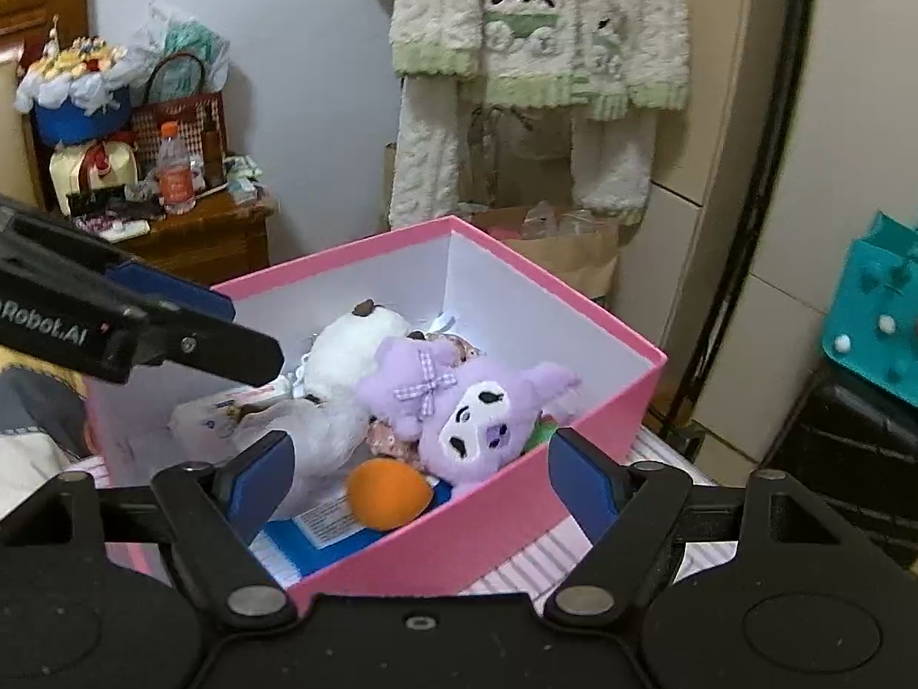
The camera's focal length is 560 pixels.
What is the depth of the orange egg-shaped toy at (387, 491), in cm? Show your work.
Physical span ≈ 4.3 cm
Edge pixels: (351, 510), (421, 475)
Span in the image = √((421 - 351)² + (510 - 475)²) = 78 px
Distance = focal length × physical span / span in the image = 560 × 4.3 / 78 = 30.9 cm
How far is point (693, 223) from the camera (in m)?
1.093
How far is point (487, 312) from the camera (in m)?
0.429
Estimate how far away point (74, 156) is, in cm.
92.0
